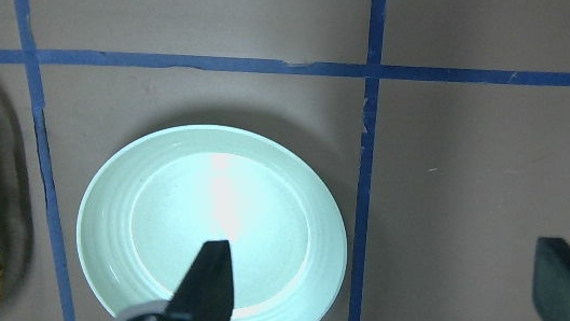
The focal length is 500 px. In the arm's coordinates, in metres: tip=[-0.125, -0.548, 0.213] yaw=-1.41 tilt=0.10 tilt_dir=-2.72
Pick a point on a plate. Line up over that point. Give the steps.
Plate: pixel (184, 186)
Spot straight below the gripper: (359, 97)
Error right in the image ≈ -0.131 m
Error up in the image ≈ -0.063 m
Image right, in the arm's axes = (cos(yaw), sin(yaw)) = (cos(-1.41), sin(-1.41)) = (0.160, -0.987)
Image up, in the arm's axes = (-sin(yaw), cos(yaw)) = (0.987, 0.160)
Move = error right × image right + error up × image up = -0.131 × (0.160, -0.987) + (-0.063) × (0.987, 0.160) = (-0.083, 0.119) m
New position = tip + move = (-0.125, -0.548) + (-0.083, 0.119) = (-0.208, -0.429) m
Length of the move = √((-0.083)² + 0.119²) = 0.145 m
Lined up before the move (within 0.02 m)? 0.145 ≥ 0.02, so no
